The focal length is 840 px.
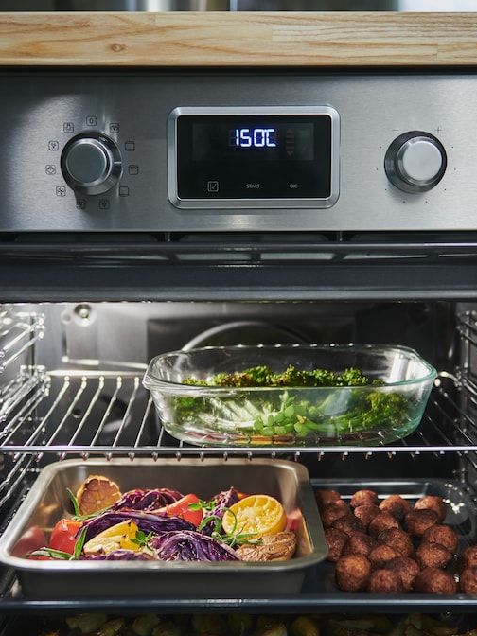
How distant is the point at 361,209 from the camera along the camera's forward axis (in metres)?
0.95

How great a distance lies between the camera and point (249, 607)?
1008 millimetres

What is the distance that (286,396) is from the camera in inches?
46.6

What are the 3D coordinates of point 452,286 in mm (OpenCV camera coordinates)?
(254, -38, 987)

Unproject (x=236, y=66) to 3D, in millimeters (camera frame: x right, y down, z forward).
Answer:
(-3, -277, 920)

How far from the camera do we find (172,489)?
136 cm

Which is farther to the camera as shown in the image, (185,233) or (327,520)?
(327,520)

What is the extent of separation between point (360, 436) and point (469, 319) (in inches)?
12.4

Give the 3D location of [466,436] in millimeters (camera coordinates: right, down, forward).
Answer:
(318, 166, 1165)

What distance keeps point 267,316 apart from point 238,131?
509mm

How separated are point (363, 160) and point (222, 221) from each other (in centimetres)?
17

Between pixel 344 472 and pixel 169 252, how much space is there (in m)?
0.65

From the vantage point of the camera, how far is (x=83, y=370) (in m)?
1.40

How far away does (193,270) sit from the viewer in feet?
3.25

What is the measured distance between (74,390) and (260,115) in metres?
0.66

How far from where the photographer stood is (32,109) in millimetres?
935

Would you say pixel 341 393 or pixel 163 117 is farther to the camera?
pixel 341 393

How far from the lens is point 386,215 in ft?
3.12

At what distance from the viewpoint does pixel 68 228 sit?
0.95 metres

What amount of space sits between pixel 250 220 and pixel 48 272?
0.81ft
